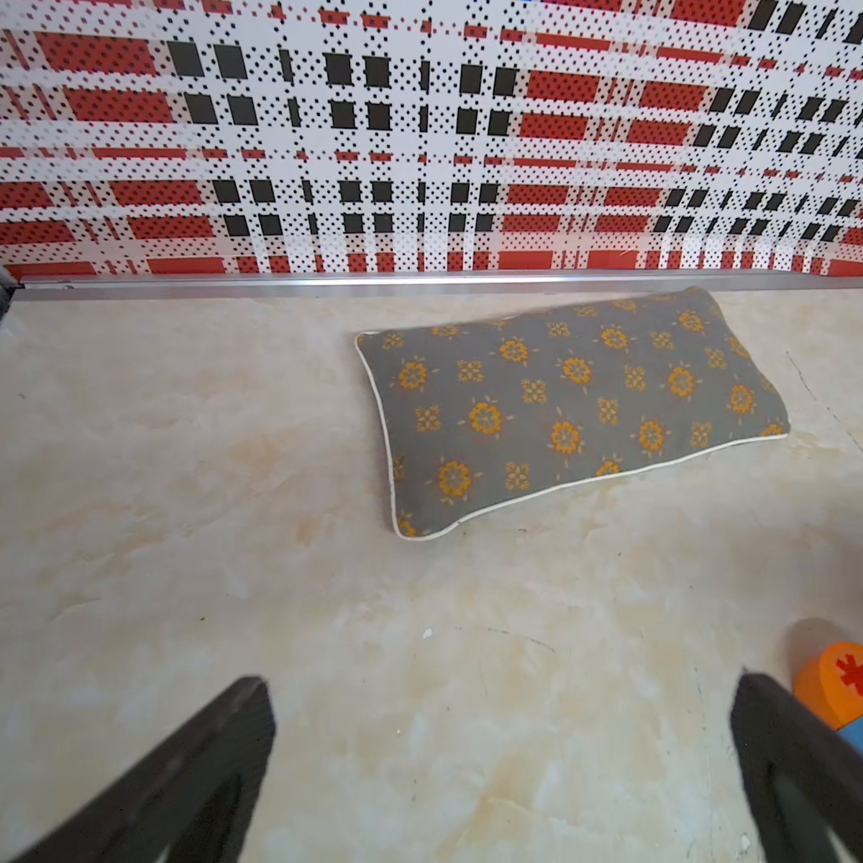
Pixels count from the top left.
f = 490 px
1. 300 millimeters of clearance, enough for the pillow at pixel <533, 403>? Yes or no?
Yes
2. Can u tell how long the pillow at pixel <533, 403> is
About 33.2 centimeters
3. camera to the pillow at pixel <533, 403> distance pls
About 37.0 centimeters
